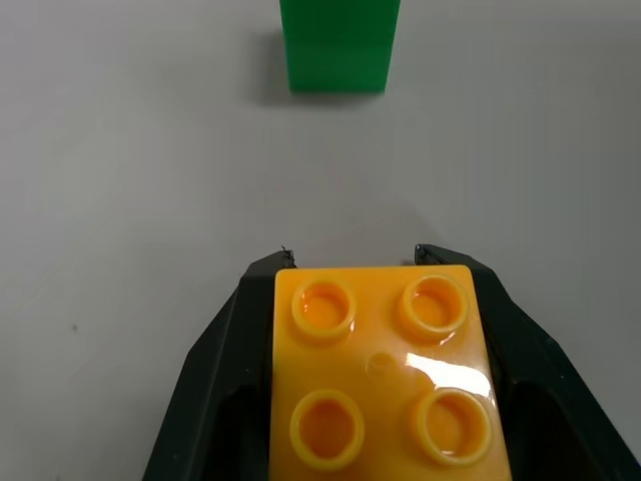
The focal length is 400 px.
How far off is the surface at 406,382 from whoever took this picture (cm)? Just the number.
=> 6.0
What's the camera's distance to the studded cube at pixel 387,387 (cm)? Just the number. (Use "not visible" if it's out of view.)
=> 6.0
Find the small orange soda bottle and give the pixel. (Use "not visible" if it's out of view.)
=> not visible
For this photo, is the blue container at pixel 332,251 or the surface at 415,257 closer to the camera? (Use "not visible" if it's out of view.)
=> not visible
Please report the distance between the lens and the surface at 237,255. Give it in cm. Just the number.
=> 9.9
